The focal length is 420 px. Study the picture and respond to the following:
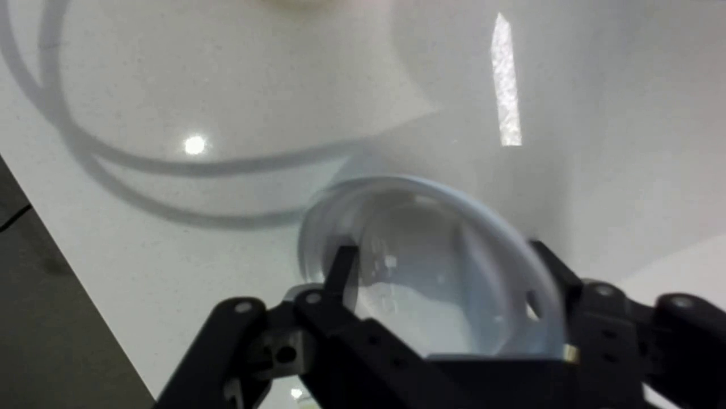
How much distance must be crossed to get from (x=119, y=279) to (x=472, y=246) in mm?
142

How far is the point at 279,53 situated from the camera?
136 millimetres

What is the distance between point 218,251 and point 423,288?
83mm

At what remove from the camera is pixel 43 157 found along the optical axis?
15.0 cm

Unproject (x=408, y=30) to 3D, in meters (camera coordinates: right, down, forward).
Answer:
(0.013, -0.057, 0.134)

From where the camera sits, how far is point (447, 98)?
14.2cm

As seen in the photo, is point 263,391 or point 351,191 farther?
point 351,191

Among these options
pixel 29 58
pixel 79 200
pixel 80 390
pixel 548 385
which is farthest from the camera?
pixel 80 390

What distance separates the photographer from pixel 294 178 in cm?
15.3

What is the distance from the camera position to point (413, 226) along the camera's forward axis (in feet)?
0.515

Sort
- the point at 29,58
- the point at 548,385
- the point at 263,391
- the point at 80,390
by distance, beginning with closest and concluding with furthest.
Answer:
the point at 548,385
the point at 263,391
the point at 29,58
the point at 80,390

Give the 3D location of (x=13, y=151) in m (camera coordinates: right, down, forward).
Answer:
(-0.126, -0.020, 0.149)

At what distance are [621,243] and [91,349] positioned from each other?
1.512 metres

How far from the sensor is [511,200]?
0.515 ft

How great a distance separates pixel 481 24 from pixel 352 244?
89 mm

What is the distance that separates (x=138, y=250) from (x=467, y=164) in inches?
5.20

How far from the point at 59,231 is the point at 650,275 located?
23.7 centimetres

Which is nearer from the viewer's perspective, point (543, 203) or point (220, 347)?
point (220, 347)

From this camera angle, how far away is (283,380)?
0.193 metres

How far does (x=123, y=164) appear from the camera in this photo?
151 mm

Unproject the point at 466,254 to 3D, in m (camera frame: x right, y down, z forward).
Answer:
(0.038, 0.018, 0.159)

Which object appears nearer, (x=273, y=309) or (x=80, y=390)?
(x=273, y=309)

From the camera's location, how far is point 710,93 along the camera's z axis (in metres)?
0.142
